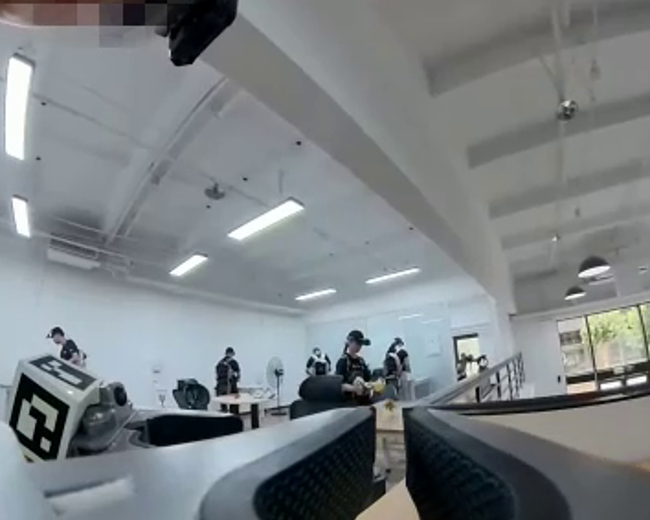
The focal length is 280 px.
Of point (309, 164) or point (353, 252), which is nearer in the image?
point (309, 164)

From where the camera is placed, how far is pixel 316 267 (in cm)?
698.4

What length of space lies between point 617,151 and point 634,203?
1.962 m

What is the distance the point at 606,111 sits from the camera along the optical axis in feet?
7.043

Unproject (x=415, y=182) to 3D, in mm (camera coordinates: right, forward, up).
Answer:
(503, 1497, 448)

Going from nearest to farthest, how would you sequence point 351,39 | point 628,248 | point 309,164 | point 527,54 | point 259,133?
point 351,39, point 527,54, point 259,133, point 309,164, point 628,248

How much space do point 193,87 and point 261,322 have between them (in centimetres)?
554.0

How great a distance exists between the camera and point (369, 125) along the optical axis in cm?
119.1

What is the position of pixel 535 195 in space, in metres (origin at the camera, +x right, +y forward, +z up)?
(3.519, 3.833, 1.185)

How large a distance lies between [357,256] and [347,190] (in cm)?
247.3

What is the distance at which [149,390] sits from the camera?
4.885m

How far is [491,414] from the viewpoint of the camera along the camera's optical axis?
86.8cm

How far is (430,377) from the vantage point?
5.003m

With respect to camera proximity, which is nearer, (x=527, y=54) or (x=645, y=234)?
(x=527, y=54)

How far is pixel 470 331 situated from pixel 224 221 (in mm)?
5215

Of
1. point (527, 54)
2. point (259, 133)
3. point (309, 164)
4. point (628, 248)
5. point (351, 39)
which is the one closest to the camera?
point (351, 39)

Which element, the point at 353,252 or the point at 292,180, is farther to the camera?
the point at 353,252

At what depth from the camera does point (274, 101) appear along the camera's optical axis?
3.305 feet

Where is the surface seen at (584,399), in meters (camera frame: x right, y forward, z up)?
(0.935, 0.662, -0.517)

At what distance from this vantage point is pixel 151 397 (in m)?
4.853

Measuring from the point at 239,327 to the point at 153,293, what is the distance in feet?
6.747

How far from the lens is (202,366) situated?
573.4 cm

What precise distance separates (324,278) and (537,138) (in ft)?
17.959
